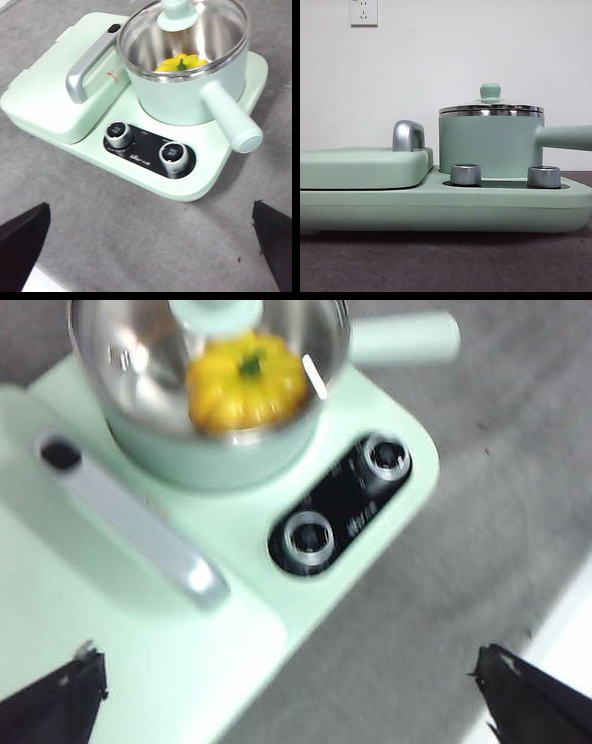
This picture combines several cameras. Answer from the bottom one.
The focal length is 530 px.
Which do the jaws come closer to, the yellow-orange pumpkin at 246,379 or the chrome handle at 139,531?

The chrome handle.

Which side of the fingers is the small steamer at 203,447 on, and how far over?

Left 5.0 cm.

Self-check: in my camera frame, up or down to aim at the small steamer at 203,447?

Up.

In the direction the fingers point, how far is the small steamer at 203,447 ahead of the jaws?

18.0 cm.

